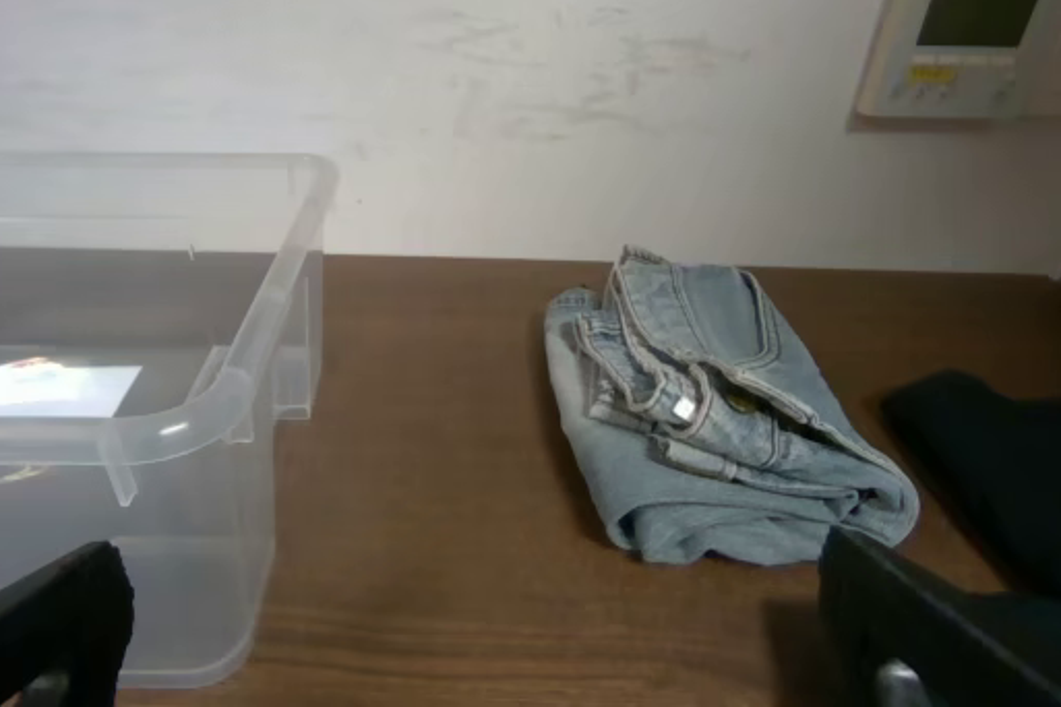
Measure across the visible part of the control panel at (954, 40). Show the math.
True span ≈ 14.0 cm
Edge pixels: (875, 40), (1051, 40)
Span in the image = 1051 - 875 = 176 px
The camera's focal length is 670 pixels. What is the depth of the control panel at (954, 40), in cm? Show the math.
Distance from the camera = focal length · true span / span in the image = 670 · 14.0 / 176 = 53.3 cm
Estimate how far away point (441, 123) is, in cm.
57.8
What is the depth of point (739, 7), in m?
0.534
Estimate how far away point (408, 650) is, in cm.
27.2
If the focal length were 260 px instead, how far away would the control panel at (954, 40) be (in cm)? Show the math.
Distance from the camera = focal length · true span / span in the image = 260 · 14.0 / 176 = 20.7 cm
